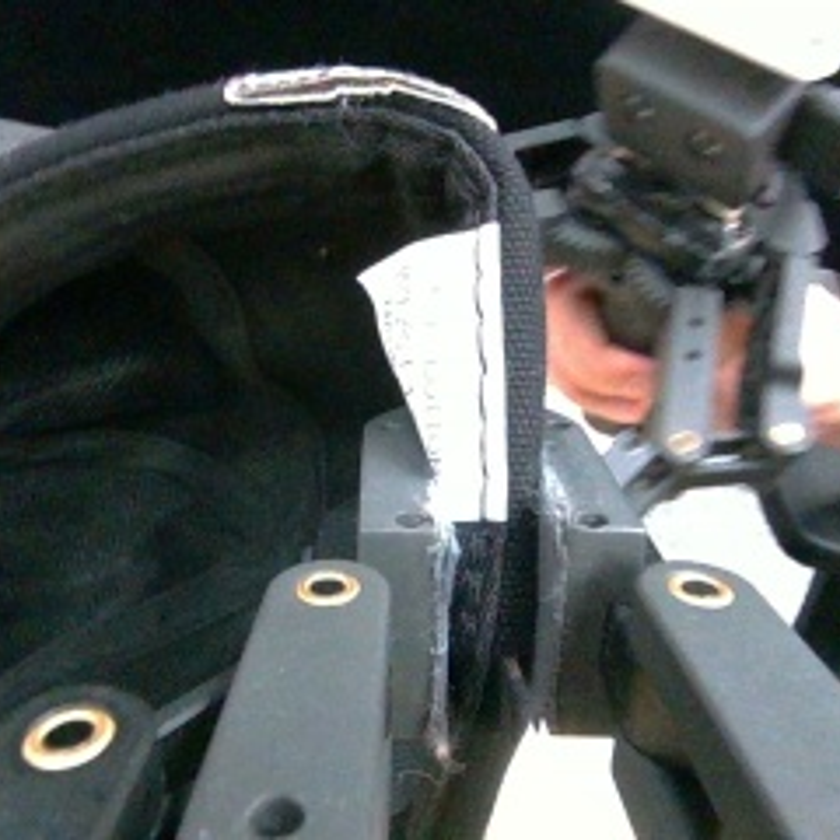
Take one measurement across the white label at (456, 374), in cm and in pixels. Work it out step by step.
Real size ≈ 1.3 cm
Edge pixels: (398, 377), (506, 372)
Apparent size = √((506 − 398)² + (377 − 372)²) = 108 px
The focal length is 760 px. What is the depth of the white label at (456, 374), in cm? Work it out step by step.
Depth = focal length × real size / apparent size = 760 × 1.3 / 108 = 9.1 cm
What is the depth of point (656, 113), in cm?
18.5
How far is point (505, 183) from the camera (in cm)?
8.8
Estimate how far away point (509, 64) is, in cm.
119.4
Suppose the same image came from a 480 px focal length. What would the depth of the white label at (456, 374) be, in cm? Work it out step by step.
Depth = focal length × real size / apparent size = 480 × 1.3 / 108 = 5.8 cm
